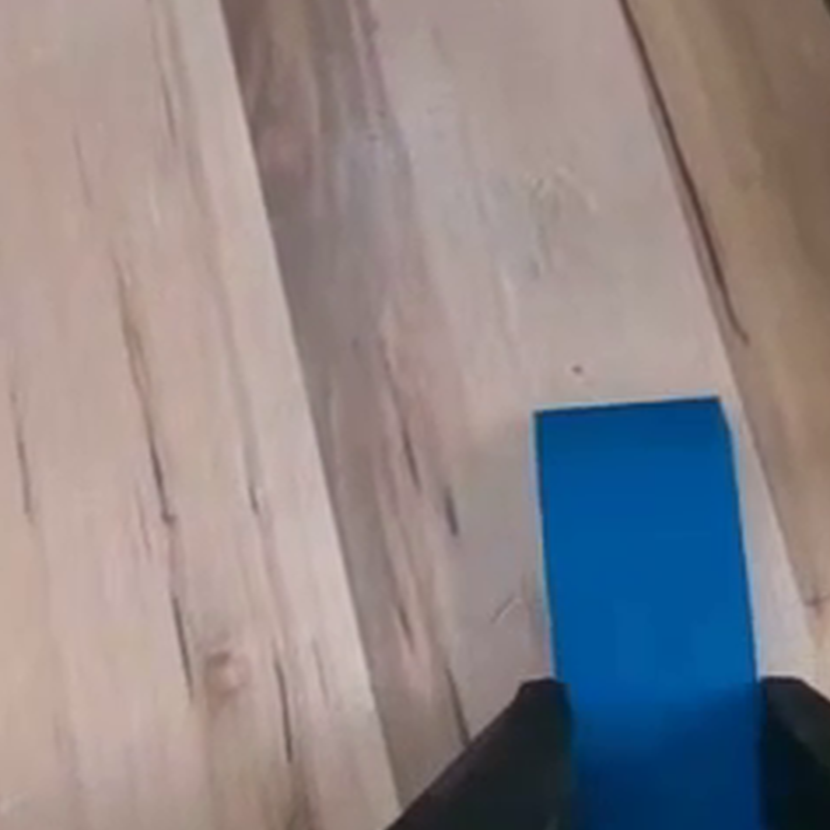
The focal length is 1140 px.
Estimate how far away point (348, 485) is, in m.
0.118
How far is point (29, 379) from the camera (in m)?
0.121
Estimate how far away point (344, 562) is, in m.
0.116
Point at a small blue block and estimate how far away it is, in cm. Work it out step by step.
Pixel: (632, 460)
Endpoints: (554, 668), (753, 651)
Span in the image = √((753 − 554)² + (668 − 651)²) = 200 px
Real span ≈ 1.7 cm
Depth = focal length × real span / span in the image = 1140 × 1.7 / 200 = 9.7 cm
